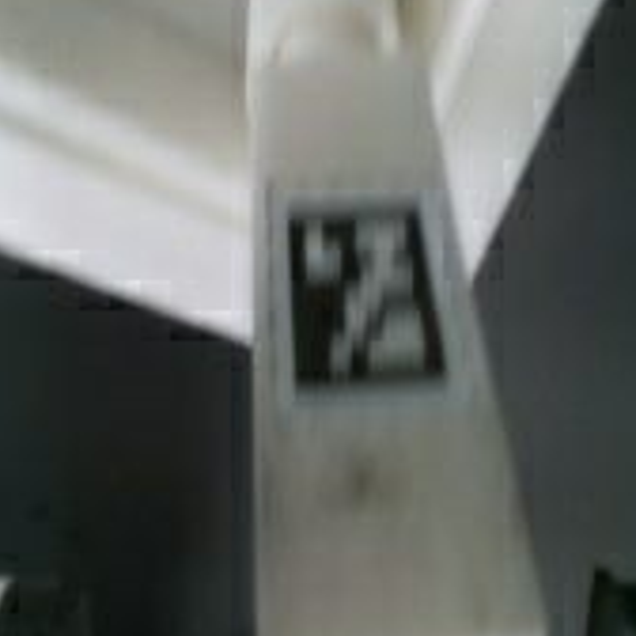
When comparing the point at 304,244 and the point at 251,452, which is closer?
the point at 304,244

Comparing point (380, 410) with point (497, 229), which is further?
point (497, 229)

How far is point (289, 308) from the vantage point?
82mm

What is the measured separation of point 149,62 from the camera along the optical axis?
0.462 feet

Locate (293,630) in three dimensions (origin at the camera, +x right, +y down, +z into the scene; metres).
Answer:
(-0.003, 0.019, 0.065)

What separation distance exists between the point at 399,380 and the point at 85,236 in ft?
0.299

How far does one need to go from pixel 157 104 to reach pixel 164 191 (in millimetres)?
11

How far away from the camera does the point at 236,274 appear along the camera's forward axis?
0.147 m

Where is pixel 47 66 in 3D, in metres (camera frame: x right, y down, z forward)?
(-0.058, -0.031, 0.127)

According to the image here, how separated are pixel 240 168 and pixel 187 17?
28 mm

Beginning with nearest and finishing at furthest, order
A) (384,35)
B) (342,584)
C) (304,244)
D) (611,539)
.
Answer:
(342,584) < (304,244) < (384,35) < (611,539)

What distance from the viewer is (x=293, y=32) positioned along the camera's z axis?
0.380 ft

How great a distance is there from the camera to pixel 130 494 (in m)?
0.232

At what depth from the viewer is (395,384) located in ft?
0.254

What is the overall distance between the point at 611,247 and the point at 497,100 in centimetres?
8.0

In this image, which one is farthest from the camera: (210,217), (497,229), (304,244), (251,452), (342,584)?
(251,452)

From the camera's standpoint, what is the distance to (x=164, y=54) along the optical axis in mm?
144

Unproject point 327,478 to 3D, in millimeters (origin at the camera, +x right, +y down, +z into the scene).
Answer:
(1, 11, 72)

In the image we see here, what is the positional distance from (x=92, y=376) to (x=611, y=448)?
0.630ft

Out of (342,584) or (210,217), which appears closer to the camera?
(342,584)

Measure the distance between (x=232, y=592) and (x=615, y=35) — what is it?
0.192 metres

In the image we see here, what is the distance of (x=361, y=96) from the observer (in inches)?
3.95

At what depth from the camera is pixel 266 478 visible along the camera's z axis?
0.072m
